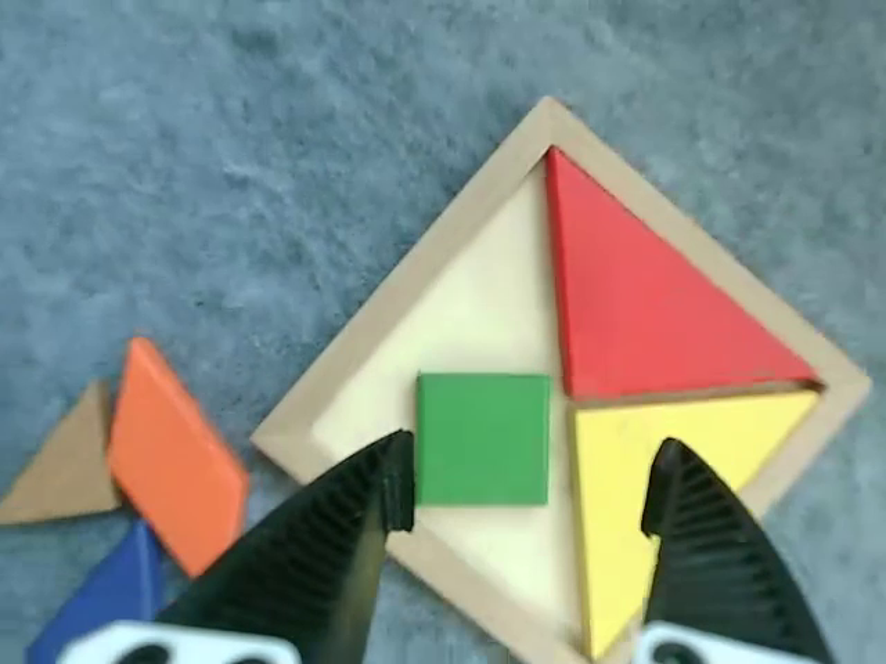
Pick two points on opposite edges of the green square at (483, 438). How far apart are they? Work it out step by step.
Real size: about 3.5 cm
Edges: (483, 372), (483, 505)
Size in pixels = 505 - 372 = 133 px
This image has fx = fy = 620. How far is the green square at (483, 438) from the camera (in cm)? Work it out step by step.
Depth = focal length * real size / size in pixels = 620 * 3.5 / 133 = 16.3 cm
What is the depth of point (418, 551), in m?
0.164
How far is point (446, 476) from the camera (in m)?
0.163
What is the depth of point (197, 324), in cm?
17.0
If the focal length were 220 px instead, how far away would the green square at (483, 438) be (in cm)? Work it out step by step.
Depth = focal length * real size / size in pixels = 220 * 3.5 / 133 = 5.8 cm
